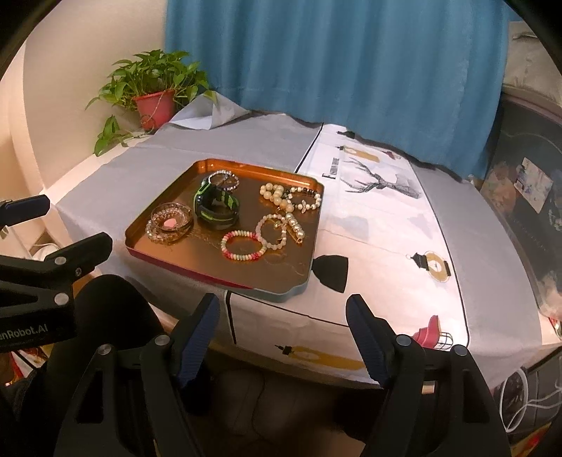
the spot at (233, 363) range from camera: 59.9 cm
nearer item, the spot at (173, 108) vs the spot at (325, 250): The spot at (325, 250)
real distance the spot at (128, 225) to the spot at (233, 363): 53.8 cm
